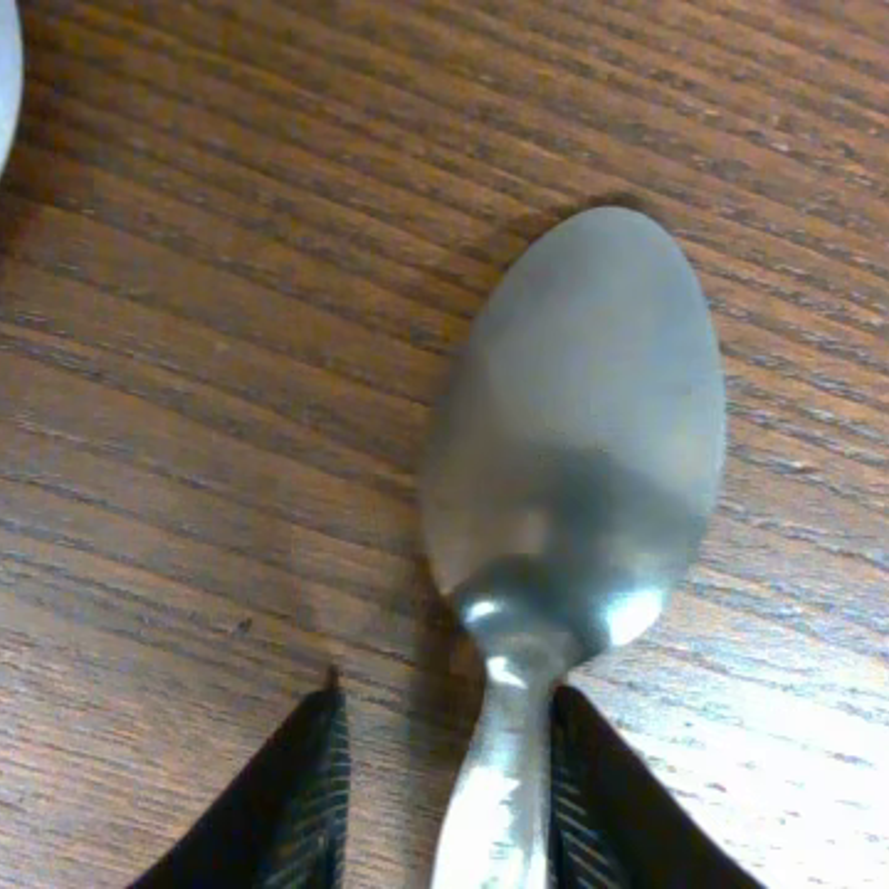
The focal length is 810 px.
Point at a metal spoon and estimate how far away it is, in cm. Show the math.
Position in the image: (574, 470)
Edges: (427, 528), (681, 579)
Span in the image = √((681 − 427)² + (579 − 528)²) = 259 px
Real span ≈ 2.8 cm
Distance from the camera = focal length × real span ÷ span in the image = 810 × 2.8 ÷ 259 = 8.8 cm
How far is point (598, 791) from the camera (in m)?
0.069
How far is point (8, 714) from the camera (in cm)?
9.6
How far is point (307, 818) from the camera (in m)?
0.077
